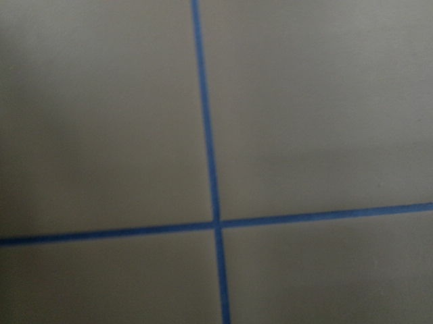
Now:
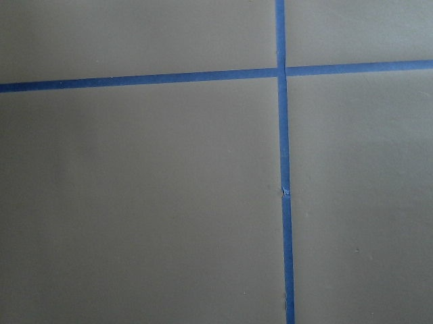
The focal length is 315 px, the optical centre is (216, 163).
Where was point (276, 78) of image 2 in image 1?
[212, 230]
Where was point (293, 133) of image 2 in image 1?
[231, 281]
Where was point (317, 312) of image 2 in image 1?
out of view
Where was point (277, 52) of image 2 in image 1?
[211, 206]
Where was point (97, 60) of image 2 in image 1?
[46, 218]
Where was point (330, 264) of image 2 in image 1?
out of view
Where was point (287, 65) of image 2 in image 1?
[222, 218]
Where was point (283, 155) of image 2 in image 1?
[222, 303]
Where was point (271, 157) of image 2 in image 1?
[211, 306]
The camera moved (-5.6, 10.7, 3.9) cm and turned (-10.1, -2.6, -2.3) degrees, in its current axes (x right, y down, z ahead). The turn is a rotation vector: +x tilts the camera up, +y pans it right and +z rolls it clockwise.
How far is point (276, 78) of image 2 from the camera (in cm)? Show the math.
In image 1: (212, 230)
Lens distortion: small
Corrected for the turn = (212, 230) rotated by (10.1, 2.6, 2.3) degrees = (225, 174)
Shift in y = 174 − 78 = 96 px
Pixels from centre = 174 − 163 = 11 px
Depth = (focal length × move down − pixels from centre × move ahead) ÷ shift = (315 × 10.7 − 11 × 3.9) ÷ 96 = (3370.5 − 42.9) ÷ 96 = 3327.6 ÷ 96 = 34.7 cm
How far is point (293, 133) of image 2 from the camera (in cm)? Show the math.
In image 1: (231, 281)
Lens distortion: small
Corrected for the turn = (231, 281) rotated by (10.1, 2.6, 2.3) degrees = (241, 222)
Shift in y = 222 − 133 = 89 px
Pixels from centre = 222 − 163 = 59 px
Depth = (focal length × move down − pixels from centre × move ahead) ÷ shift = (315 × 10.7 − 59 × 3.9) ÷ 89 = (3370.5 − 230.1) ÷ 89 = 3140.4 ÷ 89 = 35.3 cm
